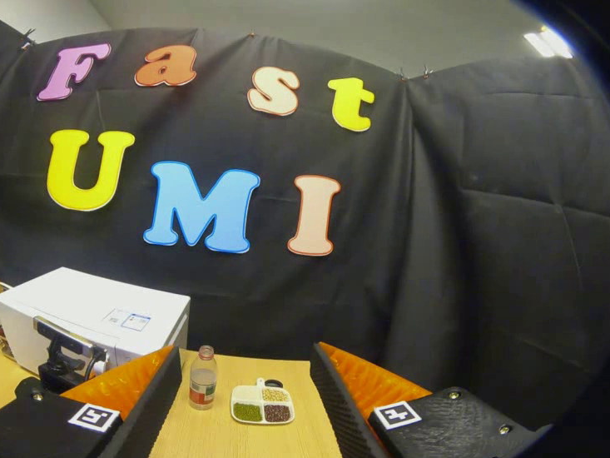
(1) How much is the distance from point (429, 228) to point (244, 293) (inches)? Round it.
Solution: 27 in
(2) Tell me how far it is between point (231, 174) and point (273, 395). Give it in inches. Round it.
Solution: 29 in
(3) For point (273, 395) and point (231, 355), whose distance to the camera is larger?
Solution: Point (231, 355)
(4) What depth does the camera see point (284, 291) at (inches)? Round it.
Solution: 35 in
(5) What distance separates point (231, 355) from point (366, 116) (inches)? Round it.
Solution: 45 in
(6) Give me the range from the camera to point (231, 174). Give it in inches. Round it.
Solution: 32 in
